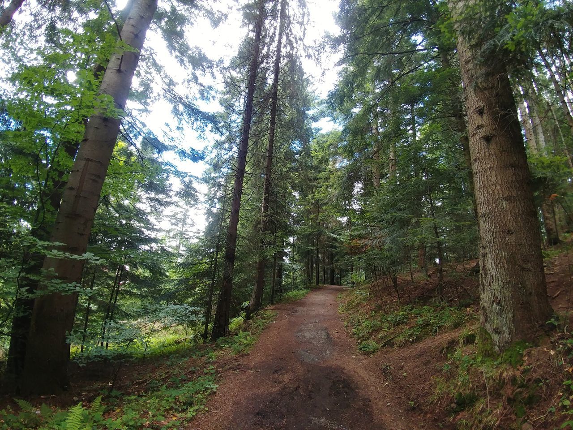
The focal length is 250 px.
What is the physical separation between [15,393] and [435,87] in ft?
31.3

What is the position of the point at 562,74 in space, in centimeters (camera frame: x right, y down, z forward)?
(354, -180, 323)

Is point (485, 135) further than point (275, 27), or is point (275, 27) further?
point (275, 27)

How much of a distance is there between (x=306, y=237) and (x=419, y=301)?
13.9 metres

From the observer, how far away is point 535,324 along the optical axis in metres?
3.24

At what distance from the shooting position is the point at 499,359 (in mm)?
3277

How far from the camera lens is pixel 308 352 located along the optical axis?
19.2 ft

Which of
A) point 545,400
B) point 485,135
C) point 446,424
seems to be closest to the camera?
point 545,400

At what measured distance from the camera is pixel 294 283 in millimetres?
19047

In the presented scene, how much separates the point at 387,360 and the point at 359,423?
6.68ft

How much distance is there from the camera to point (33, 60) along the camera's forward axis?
5195 millimetres

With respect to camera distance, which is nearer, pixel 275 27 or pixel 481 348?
pixel 481 348

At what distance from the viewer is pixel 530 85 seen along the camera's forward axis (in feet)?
12.9

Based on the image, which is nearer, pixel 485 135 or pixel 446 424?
pixel 446 424

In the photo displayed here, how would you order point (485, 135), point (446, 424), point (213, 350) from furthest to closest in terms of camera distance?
1. point (213, 350)
2. point (485, 135)
3. point (446, 424)

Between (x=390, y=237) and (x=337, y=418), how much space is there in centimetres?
510

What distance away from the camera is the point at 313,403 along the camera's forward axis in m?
3.90

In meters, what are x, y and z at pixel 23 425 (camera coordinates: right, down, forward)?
(-2.82, 2.27, 2.71)

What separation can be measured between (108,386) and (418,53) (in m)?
13.0

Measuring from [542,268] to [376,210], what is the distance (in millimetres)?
5040

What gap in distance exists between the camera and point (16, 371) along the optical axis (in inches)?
193

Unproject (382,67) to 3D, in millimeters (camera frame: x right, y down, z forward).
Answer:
(2824, -4345, 7449)

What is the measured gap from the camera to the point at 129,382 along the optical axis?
16.7 ft
